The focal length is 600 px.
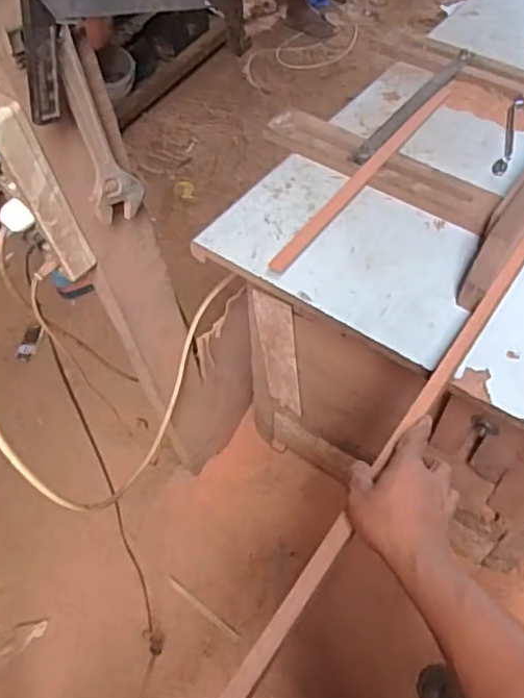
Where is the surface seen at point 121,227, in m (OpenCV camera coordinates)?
(-0.177, -0.154, 0.754)

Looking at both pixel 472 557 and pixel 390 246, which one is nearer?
pixel 390 246

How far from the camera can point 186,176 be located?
82.68 inches

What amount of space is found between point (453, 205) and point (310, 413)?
20.16 inches

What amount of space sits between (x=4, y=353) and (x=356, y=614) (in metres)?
1.231

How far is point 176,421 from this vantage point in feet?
4.054

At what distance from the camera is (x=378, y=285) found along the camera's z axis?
0.786 metres

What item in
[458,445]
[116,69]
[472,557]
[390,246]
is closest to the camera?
[390,246]

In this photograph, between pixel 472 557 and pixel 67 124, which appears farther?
pixel 472 557

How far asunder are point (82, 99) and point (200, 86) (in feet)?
5.911

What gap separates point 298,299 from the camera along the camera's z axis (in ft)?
2.557

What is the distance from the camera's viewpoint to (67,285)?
6.076 ft

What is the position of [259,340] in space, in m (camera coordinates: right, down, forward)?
(-0.003, -0.018, 1.118)

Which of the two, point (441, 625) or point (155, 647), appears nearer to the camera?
point (441, 625)

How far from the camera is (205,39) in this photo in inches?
84.97

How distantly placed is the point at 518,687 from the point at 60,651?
1197mm

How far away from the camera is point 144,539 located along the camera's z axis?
1428mm

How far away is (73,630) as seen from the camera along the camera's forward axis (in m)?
1.365

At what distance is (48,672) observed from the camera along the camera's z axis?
132.1cm

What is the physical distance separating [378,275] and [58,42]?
1.541ft

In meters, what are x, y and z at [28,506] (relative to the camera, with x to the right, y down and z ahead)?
(-0.591, 0.397, 1.575)

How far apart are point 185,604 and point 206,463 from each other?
1.015ft

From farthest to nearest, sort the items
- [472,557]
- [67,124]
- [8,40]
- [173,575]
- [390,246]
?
[173,575]
[472,557]
[390,246]
[67,124]
[8,40]
